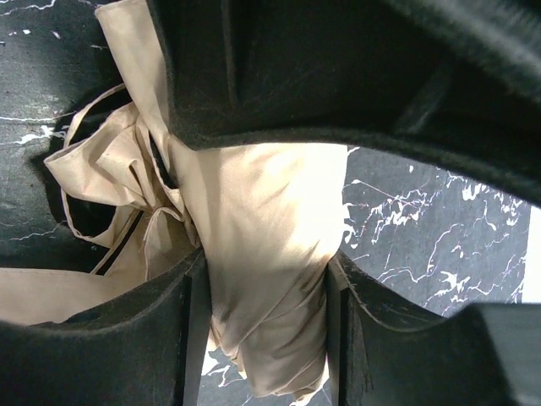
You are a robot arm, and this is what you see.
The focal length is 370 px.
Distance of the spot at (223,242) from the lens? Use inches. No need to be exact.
about 5 in
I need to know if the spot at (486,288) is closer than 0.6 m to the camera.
yes
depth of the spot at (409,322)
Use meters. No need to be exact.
about 0.07 m
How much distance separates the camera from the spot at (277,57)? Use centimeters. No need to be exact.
about 7 cm
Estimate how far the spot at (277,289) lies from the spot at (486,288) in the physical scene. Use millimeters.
about 347 mm
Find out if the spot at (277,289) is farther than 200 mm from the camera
no
